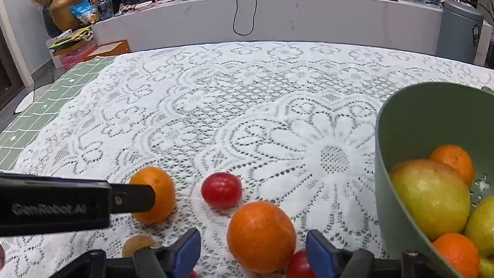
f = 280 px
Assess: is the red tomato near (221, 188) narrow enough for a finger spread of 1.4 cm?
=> no
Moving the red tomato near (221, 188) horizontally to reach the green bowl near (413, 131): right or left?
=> right
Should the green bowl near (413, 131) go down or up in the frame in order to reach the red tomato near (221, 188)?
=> down
